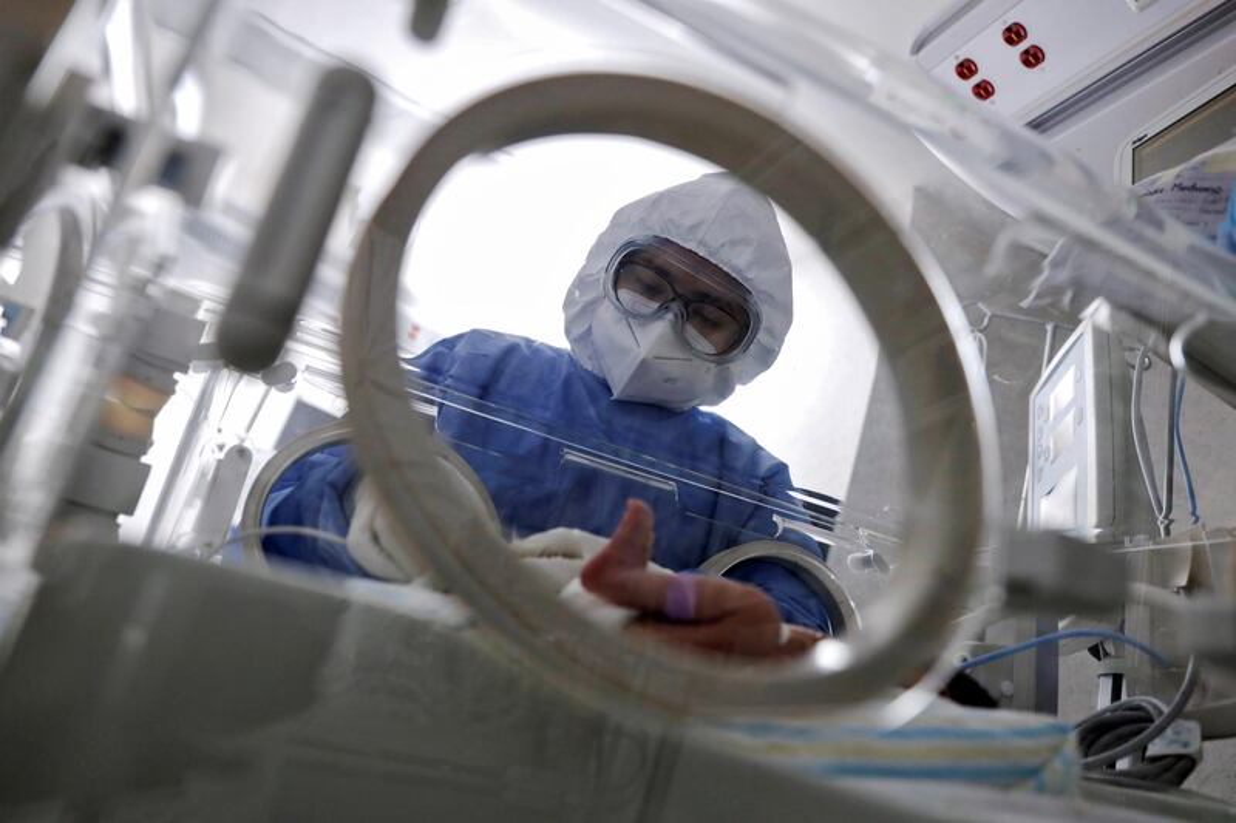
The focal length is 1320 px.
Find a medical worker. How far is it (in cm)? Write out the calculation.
Location: (620, 402)
Endpoints: (268, 555), (791, 309)
Span in pixels = √((791 − 268)² + (555 − 309)²) = 578 px
Physical span ≈ 57.9 cm
Depth = focal length × physical span / span in pixels = 1320 × 57.9 / 578 = 132.2 cm
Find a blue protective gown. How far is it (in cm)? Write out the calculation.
Location: (560, 465)
Endpoints: (300, 460), (796, 507)
Span in pixels = √((796 − 300)² + (507 − 460)²) = 498 px
Physical span ≈ 50.1 cm
Depth = focal length × physical span / span in pixels = 1320 × 50.1 / 498 = 132.8 cm
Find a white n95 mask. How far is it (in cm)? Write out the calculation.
Location: (655, 363)
Endpoints: (592, 331), (723, 399)
Span in pixels = √((723 − 592)² + (399 − 331)²) = 148 px
Physical span ≈ 14.7 cm
Depth = focal length × physical span / span in pixels = 1320 × 14.7 / 148 = 131.1 cm
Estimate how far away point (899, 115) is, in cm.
109.5
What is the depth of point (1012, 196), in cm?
113.7
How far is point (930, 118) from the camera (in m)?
1.10
